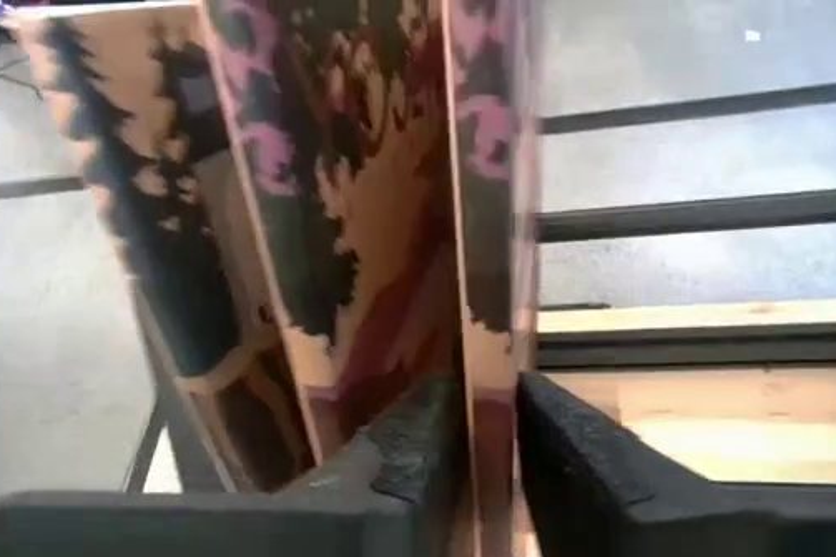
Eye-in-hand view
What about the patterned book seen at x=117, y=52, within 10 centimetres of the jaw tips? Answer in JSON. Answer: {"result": true}
